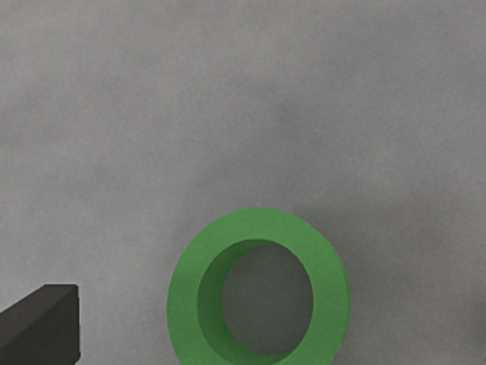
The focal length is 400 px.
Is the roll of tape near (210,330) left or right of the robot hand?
Left.
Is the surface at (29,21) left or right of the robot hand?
Left.
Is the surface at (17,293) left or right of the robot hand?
Left.
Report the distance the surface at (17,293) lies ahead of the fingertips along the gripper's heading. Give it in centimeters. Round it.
Approximately 4 cm.
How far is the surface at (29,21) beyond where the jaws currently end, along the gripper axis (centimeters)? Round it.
Approximately 9 cm.
